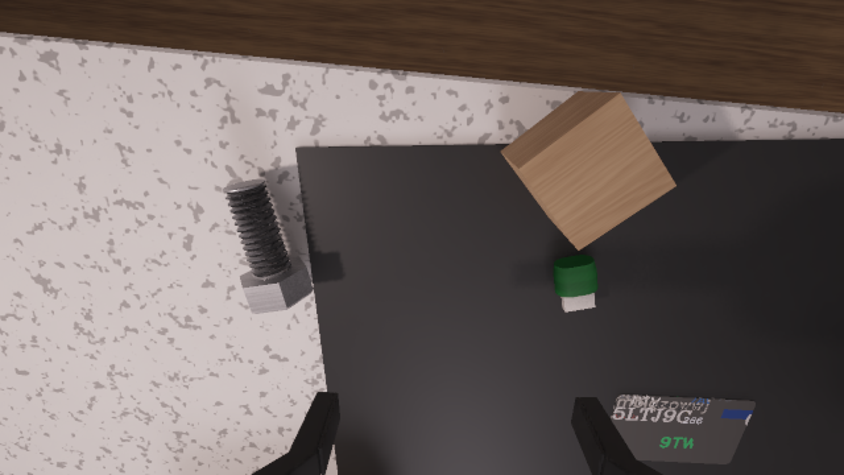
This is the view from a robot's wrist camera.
| TCP correction for the block | 2.0 inches right / 2.9 inches up |
| left or right from the fingertips to the spot at [238, 422] | left |
| the bolt L/R of the fingertips | left |
